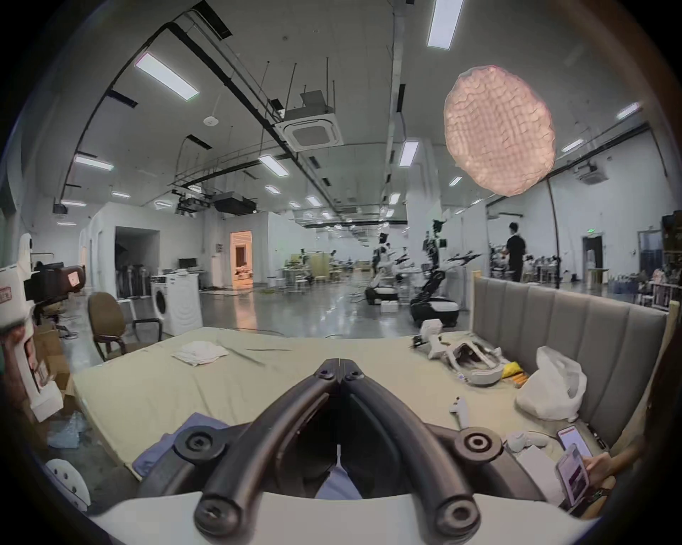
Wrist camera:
(1) Camera-to-surface at x=191, y=155 range (m)?
Solution: 5.25
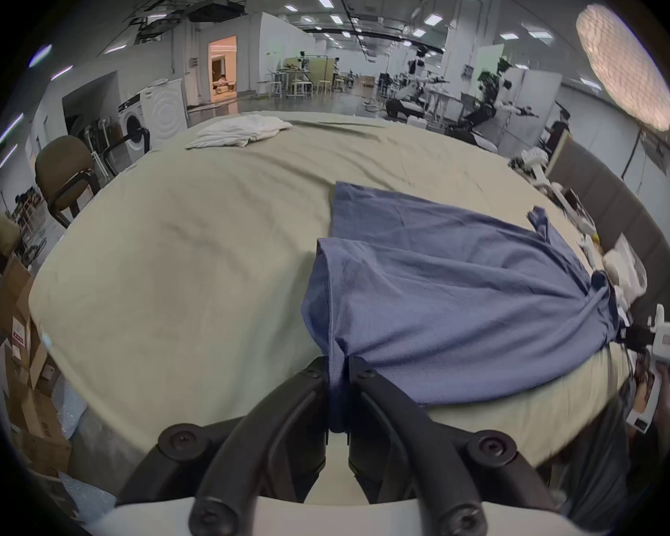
(2) Camera-to-surface at x=505, y=151 range (m)?
Solution: 2.18
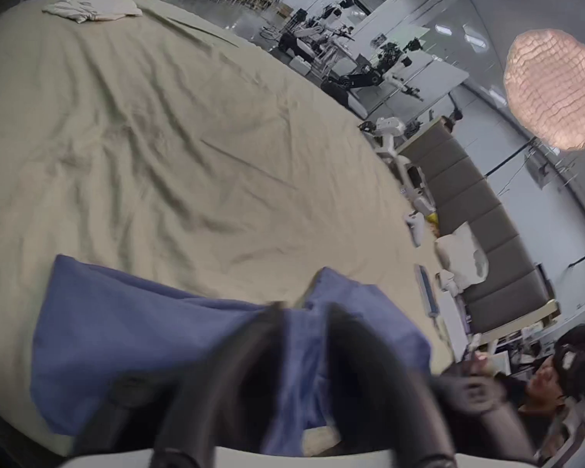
(3) Camera-to-surface at x=444, y=354 range (m)?
Solution: 0.42
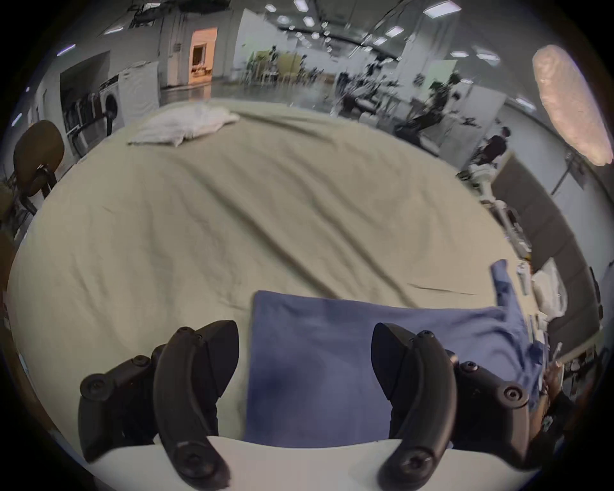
(4) Camera-to-surface at x=202, y=291 range (m)?
Solution: 0.15
